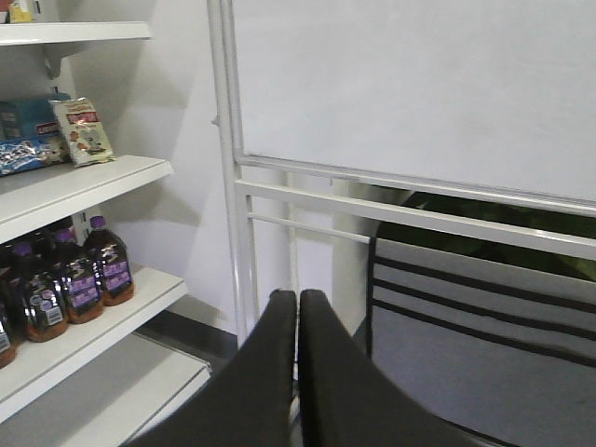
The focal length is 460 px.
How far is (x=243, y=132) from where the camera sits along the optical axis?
2.444ft

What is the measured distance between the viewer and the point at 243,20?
2.195 feet

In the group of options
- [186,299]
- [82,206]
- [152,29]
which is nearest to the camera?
[82,206]

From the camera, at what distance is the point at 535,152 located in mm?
544

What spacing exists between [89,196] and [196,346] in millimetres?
845

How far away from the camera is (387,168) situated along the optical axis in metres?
0.64

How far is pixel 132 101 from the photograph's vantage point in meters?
1.31

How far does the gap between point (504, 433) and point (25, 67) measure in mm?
1231

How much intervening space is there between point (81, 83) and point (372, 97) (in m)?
1.09

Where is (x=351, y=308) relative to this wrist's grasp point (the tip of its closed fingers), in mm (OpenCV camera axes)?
(165, 261, 1239)

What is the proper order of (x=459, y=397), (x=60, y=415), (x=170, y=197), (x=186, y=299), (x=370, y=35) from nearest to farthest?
(x=370, y=35)
(x=459, y=397)
(x=60, y=415)
(x=170, y=197)
(x=186, y=299)

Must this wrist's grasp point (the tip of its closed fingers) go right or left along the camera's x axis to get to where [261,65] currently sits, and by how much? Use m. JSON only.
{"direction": "left", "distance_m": 0.051}

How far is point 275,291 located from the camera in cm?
124.1

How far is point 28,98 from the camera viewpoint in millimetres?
1080

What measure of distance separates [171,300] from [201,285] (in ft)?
1.15

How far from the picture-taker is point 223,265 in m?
1.37

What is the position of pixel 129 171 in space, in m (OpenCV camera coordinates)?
(-0.355, -0.082, 0.991)

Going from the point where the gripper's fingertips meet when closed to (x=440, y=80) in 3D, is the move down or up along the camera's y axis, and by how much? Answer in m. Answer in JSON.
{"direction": "up", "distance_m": 0.189}

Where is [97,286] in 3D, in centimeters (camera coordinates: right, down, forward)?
(-42.8, 16.5, 100.3)

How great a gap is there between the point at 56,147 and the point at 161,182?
36.2 cm

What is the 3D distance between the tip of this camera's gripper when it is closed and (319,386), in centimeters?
4.6

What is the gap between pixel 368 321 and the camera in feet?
2.50

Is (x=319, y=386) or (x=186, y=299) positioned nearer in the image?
(x=319, y=386)

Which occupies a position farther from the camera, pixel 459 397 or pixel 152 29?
pixel 152 29

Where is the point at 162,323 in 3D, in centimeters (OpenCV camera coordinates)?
(-46.2, 39.5, 160.8)

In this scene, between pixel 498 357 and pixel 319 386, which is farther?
pixel 498 357

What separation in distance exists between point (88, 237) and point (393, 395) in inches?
41.14
